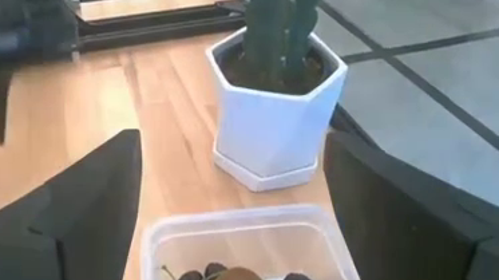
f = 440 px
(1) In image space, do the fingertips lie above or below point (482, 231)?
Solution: In the picture, the fingertips are above point (482, 231).
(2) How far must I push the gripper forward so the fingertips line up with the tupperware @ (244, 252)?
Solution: About 22.6 centimetres along the axis.
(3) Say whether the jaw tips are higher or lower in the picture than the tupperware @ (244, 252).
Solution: In the picture, the jaw tips appear higher than the tupperware @ (244, 252).
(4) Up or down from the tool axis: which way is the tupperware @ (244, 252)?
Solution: Move down.
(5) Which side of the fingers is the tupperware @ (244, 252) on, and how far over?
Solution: Estimate: 3.8 centimetres to the right.
